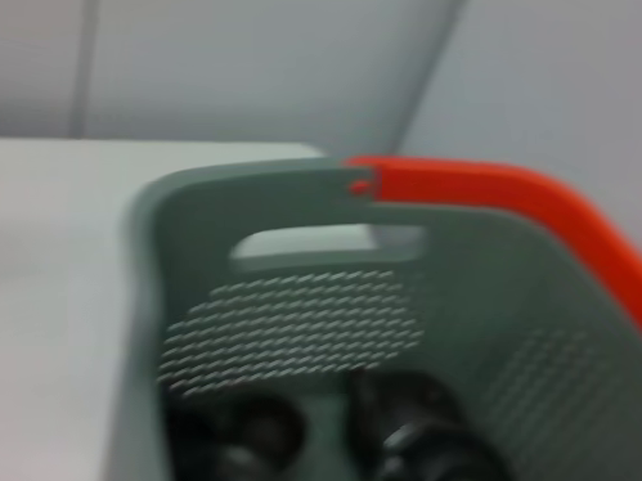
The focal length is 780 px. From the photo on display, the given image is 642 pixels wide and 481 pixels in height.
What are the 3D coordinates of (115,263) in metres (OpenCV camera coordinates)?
(-0.146, 0.016, 0.555)

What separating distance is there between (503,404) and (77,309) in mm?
280

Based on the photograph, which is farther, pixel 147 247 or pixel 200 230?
pixel 200 230

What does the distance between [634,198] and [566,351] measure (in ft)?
0.34

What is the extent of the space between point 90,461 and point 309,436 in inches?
5.20

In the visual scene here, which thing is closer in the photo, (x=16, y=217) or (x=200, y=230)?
(x=200, y=230)

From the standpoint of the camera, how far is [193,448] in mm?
409

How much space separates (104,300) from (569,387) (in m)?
0.30

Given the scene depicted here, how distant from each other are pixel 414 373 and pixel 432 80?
0.988 feet

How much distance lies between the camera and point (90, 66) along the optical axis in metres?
0.62

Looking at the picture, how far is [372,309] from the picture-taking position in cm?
46.6

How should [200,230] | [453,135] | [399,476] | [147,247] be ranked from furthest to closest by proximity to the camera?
1. [453,135]
2. [399,476]
3. [200,230]
4. [147,247]

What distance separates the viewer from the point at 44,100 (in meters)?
0.63

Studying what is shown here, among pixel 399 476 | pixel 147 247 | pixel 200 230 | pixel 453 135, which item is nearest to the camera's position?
pixel 147 247

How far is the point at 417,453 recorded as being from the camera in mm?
432

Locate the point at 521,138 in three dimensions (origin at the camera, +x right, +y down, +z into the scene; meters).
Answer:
(0.144, -0.073, 0.561)

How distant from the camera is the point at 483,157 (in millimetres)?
610

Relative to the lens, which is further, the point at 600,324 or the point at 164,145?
the point at 164,145

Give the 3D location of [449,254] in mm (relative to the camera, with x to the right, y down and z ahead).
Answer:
(74, 8, 449)

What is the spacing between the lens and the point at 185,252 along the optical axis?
367mm

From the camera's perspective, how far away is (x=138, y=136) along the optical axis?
684 millimetres

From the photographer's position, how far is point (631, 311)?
15.42 inches

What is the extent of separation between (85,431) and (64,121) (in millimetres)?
296
